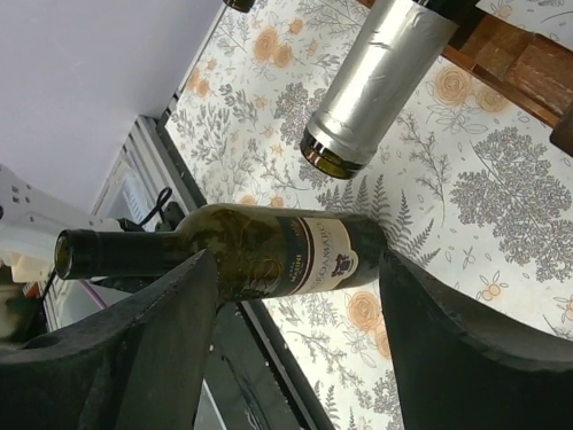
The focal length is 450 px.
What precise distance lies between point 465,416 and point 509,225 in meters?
0.33

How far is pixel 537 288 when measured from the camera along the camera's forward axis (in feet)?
1.14

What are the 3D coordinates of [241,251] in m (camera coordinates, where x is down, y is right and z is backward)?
(0.025, -0.031, -0.314)

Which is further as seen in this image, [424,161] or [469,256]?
[424,161]

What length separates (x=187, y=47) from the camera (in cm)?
77.2

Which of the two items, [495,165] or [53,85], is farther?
[53,85]

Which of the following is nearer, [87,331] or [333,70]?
[87,331]

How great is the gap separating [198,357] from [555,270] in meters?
0.32

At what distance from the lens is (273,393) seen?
0.55 m

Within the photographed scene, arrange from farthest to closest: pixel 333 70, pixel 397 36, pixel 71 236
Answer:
1. pixel 333 70
2. pixel 71 236
3. pixel 397 36

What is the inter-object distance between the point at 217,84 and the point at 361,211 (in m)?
0.32

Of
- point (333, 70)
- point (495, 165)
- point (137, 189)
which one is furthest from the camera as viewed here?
point (137, 189)

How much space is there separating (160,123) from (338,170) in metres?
0.69

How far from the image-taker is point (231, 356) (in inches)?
23.62

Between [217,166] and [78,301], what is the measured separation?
0.51m

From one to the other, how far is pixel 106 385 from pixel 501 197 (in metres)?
0.37

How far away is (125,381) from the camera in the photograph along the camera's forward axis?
0.249ft

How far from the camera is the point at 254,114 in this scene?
1.967ft

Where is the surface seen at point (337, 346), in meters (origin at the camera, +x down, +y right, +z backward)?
(0.141, 0.054, -0.483)

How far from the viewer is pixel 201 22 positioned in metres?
0.75

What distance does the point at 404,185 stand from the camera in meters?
0.44

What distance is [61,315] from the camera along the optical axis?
1.01 meters

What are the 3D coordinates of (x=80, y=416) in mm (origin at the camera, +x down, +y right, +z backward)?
(27, -28, -61)
